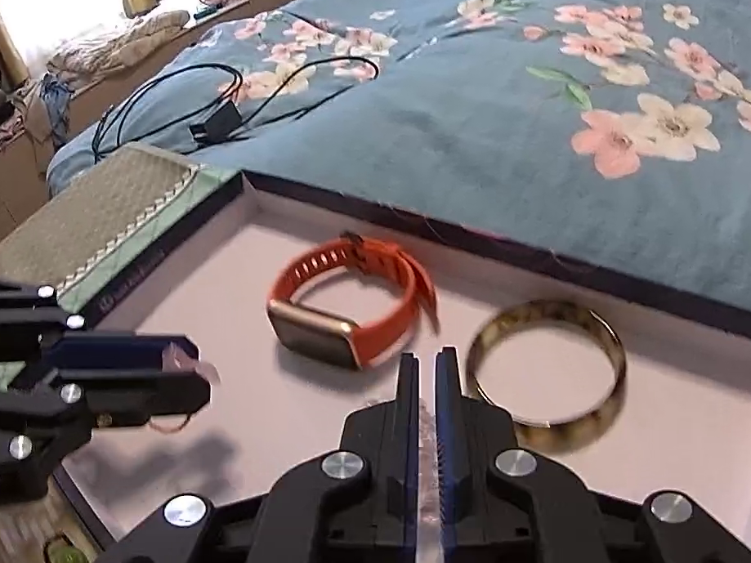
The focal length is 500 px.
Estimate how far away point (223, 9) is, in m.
2.109
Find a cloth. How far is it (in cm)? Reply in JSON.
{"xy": [744, 119], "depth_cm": 42.0}
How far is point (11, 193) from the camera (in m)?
1.486
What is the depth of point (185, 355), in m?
0.165
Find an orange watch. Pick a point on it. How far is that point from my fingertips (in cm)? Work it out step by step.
Where the fingertips would meet: pixel (425, 382), depth ~ 12.9 cm
Orange watch: pixel (326, 337), depth ~ 19.0 cm
Forward = object depth - fingertip depth = 19.0 - 12.9 = 6.1 cm
Right of the fingertips ~ -3.8 cm
Down from the fingertips ~ -0.1 cm
Distance = sqrt(forward**2 + right**2 + down**2) = sqrt(6.1**2 + (-3.8)**2 + (-0.1)**2) = 7.2 cm
